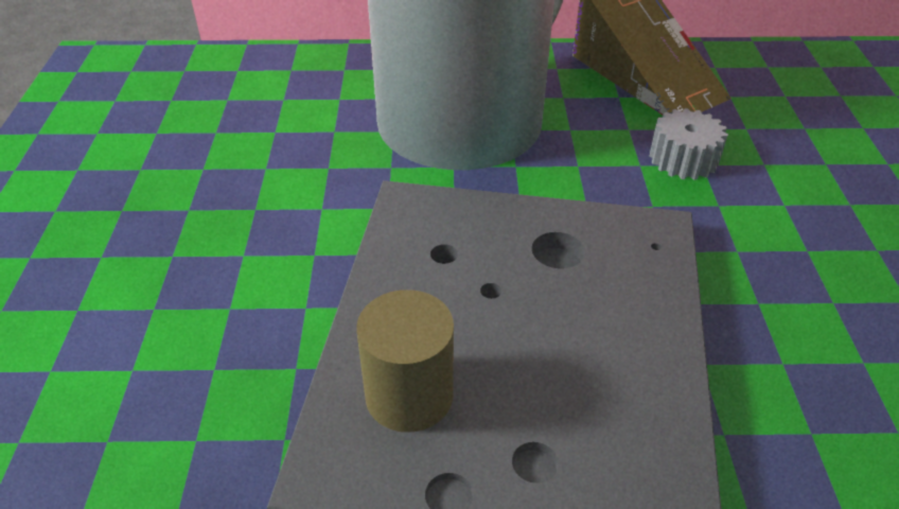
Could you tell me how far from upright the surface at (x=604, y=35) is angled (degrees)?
0
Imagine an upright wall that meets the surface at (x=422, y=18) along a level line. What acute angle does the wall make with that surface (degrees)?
0
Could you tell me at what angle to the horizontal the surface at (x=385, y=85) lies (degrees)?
90
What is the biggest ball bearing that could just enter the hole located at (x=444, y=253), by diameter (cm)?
1.1
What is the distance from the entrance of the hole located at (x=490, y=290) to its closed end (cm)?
0.7
